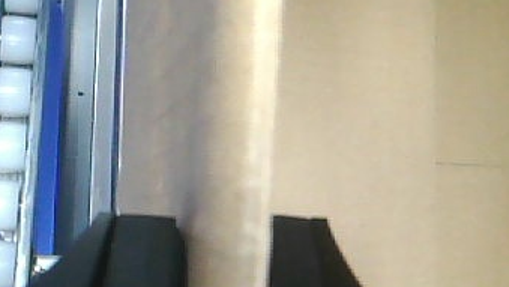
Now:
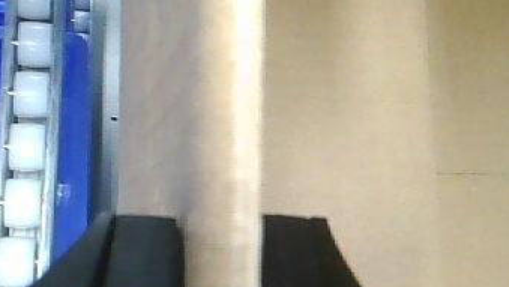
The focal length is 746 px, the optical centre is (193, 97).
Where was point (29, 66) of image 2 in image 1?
[10, 16]
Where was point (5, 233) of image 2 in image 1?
out of view
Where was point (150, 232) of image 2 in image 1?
on the gripper
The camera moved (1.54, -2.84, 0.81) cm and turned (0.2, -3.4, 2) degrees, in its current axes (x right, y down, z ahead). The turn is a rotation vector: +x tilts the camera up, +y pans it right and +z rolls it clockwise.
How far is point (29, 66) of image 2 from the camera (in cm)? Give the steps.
Same point in image 1: (10, 16)
Lens distortion: small
With the camera's turn undone = (10, 16) rotated by (-0.2, 3.4, -2) degrees = (54, 25)
Parallax in y = 25 - 66 = -41 px
Pixels from centre = 25 - 97 = -72 px
Depth = (focal length * move down - pixels from centre * move ahead) / parallax = (746 * (-2.84) - (-72) * 0.81) / (-41) = (-2118.64 - (-58.32)) / (-41) = -2060.32 / (-41) = 50.3 cm
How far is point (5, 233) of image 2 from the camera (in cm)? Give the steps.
Same point in image 1: out of view, so can't triangulate
Depth ~ 46.4 cm
